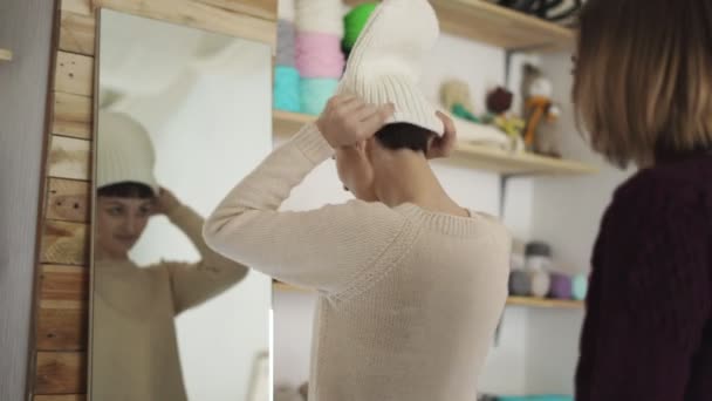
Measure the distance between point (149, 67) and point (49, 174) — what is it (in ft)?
0.97

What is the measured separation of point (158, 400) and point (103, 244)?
0.32m

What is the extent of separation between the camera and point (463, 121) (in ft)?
7.50

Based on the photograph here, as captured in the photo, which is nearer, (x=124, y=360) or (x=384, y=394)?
(x=384, y=394)

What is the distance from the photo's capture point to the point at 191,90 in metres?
1.74

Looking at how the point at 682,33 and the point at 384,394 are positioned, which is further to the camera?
the point at 384,394

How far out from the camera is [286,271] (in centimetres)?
111

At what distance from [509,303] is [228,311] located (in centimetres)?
94

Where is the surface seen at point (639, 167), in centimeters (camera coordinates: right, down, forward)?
(27, -3, 81)

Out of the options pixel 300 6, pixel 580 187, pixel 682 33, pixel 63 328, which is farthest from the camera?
pixel 580 187

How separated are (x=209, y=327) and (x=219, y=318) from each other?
29mm

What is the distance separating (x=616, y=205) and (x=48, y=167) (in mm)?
1151

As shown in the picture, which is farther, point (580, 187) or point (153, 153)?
point (580, 187)

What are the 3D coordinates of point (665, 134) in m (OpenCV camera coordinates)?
(0.29, -0.06, 0.79)

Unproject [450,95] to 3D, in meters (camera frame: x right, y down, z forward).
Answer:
(0.26, -0.29, 2.37)

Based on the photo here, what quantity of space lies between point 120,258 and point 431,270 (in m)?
0.76

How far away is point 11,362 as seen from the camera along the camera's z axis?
5.11 ft

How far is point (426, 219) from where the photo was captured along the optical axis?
43.6 inches

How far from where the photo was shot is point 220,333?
171 centimetres

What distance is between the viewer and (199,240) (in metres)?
1.71

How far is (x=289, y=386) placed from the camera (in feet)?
6.79

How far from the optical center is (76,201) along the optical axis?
1582 mm

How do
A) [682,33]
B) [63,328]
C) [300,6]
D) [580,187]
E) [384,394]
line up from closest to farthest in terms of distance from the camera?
[682,33], [384,394], [63,328], [300,6], [580,187]
